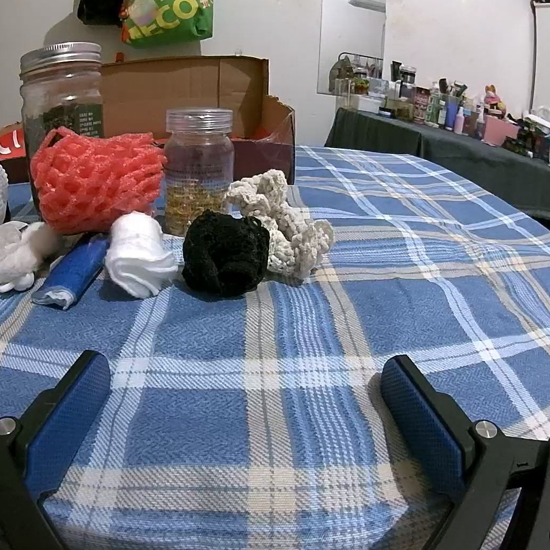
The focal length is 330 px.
<question>Would a ruler show the black woolly scrunchie at (227, 251) as wider than 0.02 m?</question>
<answer>yes</answer>
<question>Say the depth of the brown cardboard box at (140, 89). Report lengths in metres.</question>
<answer>The camera is 0.467 m from the brown cardboard box at (140, 89).</answer>
<question>What's the distance between the brown cardboard box at (140, 89) and the white cloth at (138, 263) in metres?</question>
<answer>About 0.449 m apart.</answer>
<question>Of the black woolly scrunchie at (227, 251) and the blue cloth at (245, 471), which has the smaller depth?</question>
<answer>The blue cloth is nearer.</answer>
<question>how far between the black woolly scrunchie at (227, 251) and the blue cloth at (245, 471)
Report lengths in metres.</question>
<answer>It's about 0.091 m.</answer>
